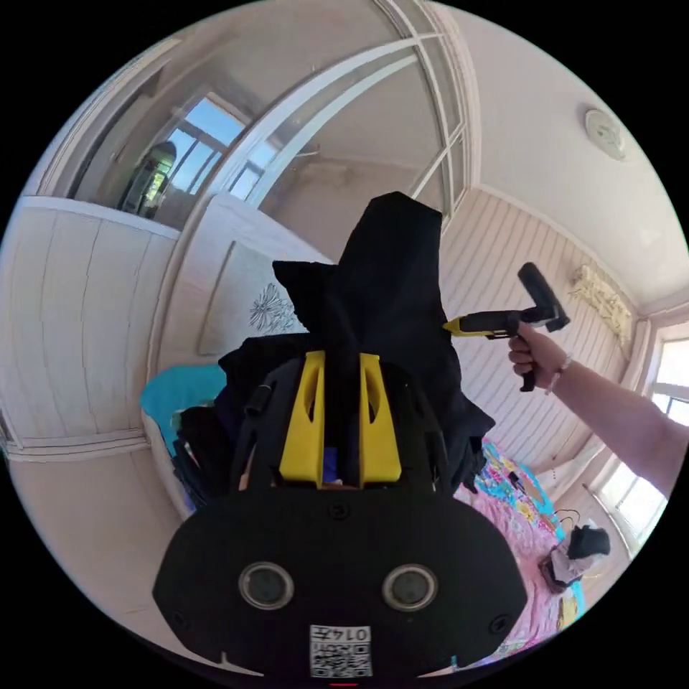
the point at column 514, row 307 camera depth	183.2cm
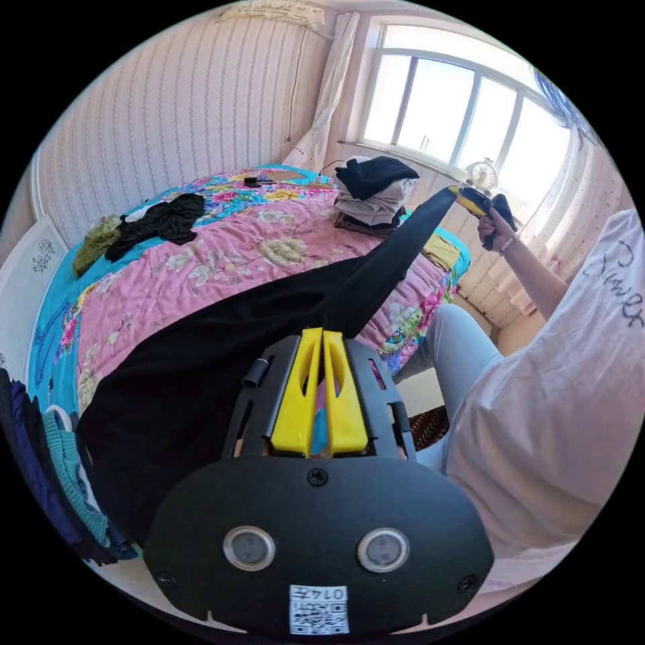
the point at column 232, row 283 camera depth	51.6cm
